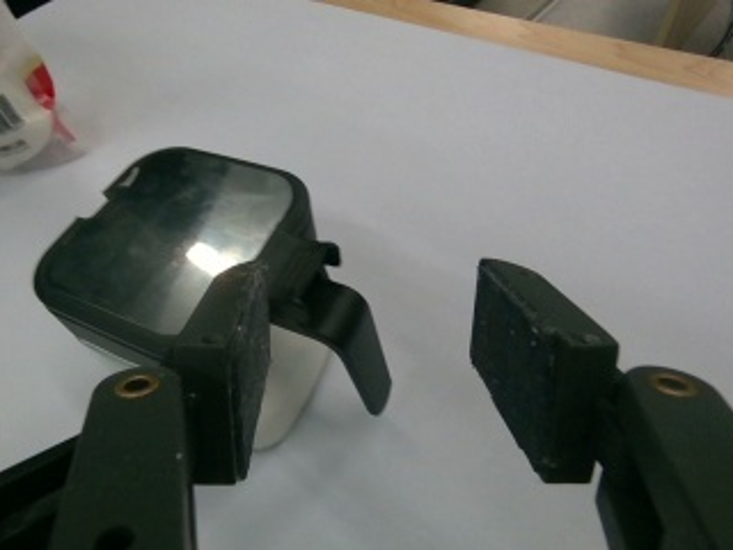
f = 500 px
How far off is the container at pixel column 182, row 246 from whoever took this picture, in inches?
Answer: Somewhere near 6.0 in.
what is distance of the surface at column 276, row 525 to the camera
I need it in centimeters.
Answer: It's 17.8 cm away.
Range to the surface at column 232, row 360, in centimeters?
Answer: Looks like 7.2 cm.
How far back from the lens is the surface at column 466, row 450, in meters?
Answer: Around 0.189 m.
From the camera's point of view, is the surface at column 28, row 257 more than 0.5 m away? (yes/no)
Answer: no
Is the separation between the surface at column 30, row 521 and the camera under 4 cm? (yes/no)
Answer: no
